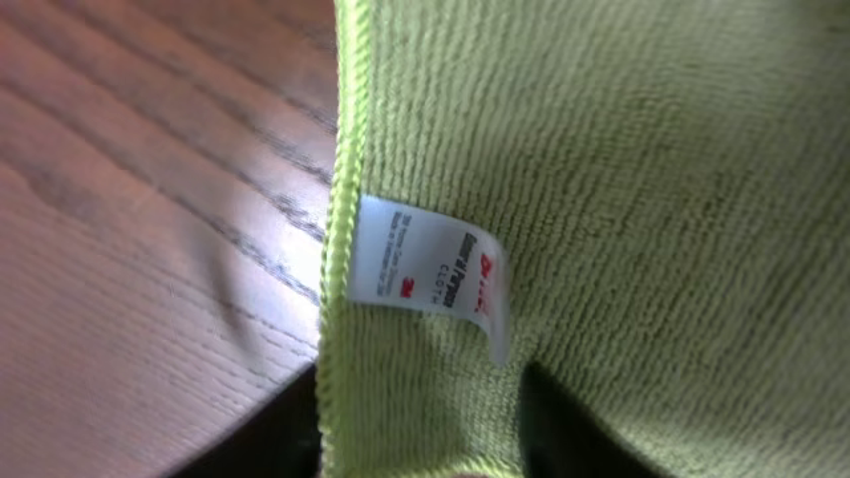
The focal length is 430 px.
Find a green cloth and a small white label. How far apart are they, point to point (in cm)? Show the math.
Green cloth: at (620, 128), depth: about 7.3 cm
Small white label: at (429, 263), depth: about 8.6 cm
Gap in the image plane: about 4.0 cm
Depth gap = 8.6 - 7.3 = 1.3 cm
Total distance = sqrt(gap in the image plane^2 + depth gap^2) = sqrt(4.0^2 + 1.3^2) = 4.2 cm
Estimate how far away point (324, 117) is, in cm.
8.6
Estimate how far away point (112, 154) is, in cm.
9.9
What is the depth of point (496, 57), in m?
0.073
